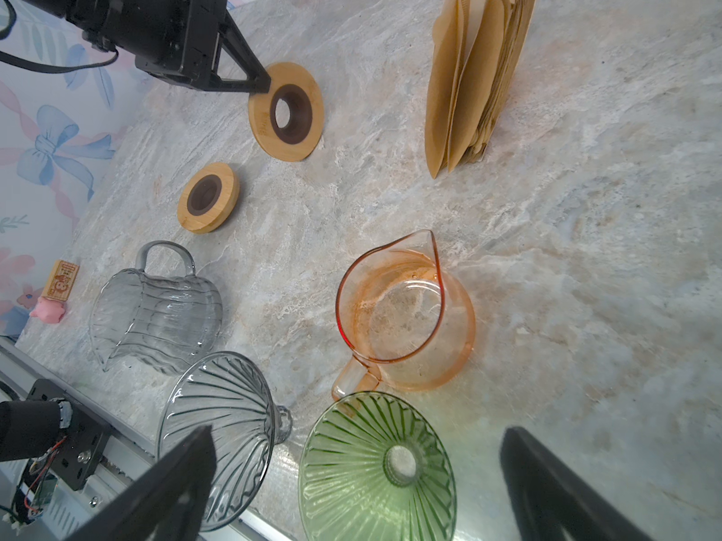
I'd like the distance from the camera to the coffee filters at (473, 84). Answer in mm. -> 254 mm
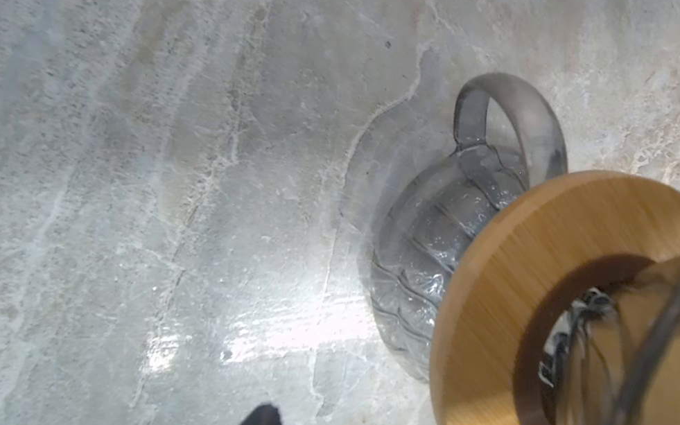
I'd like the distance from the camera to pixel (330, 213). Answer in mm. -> 217 mm
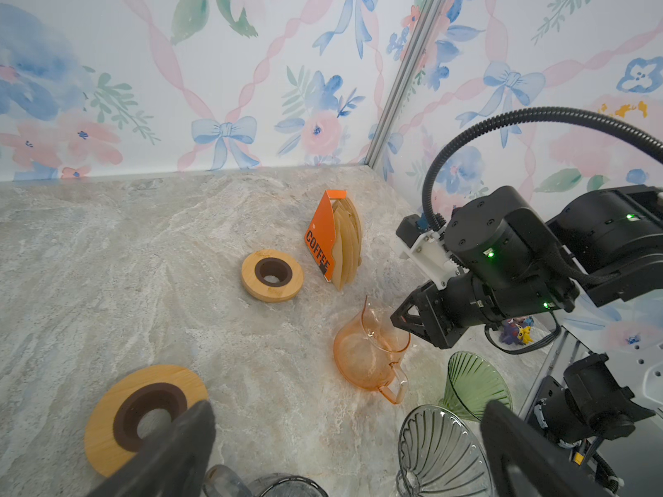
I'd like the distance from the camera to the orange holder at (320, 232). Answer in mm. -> 534 mm
